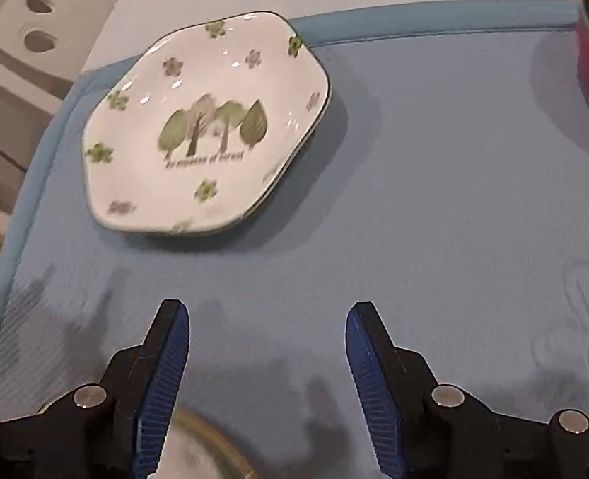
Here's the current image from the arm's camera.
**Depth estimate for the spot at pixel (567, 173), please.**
218 mm

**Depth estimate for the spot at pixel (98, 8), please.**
530 mm

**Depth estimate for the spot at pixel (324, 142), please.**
276 mm

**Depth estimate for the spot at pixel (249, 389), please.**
232 mm

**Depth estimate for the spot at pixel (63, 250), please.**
312 mm

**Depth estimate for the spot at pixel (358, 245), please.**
245 mm

